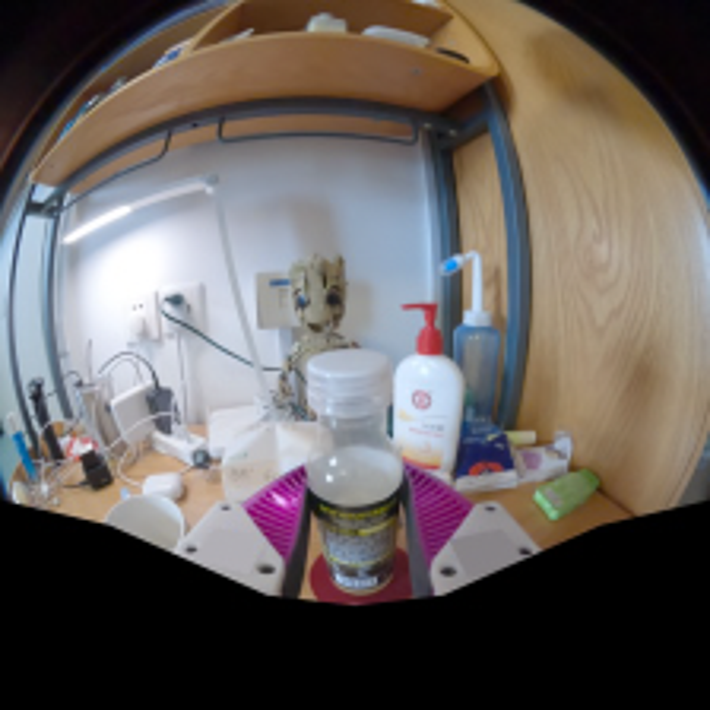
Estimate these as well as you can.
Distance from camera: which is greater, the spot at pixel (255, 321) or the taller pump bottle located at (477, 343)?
the spot at pixel (255, 321)
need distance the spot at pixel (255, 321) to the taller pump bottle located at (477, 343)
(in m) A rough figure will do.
0.34 m
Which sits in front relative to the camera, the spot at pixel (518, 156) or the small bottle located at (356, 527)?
the small bottle located at (356, 527)
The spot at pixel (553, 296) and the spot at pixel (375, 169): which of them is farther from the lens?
the spot at pixel (375, 169)
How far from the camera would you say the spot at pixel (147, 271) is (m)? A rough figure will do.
0.36 m
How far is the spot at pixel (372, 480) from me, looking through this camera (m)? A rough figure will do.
0.10 m
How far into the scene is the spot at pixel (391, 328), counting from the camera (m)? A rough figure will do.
0.50 m
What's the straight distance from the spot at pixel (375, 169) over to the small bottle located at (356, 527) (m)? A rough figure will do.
0.53 m
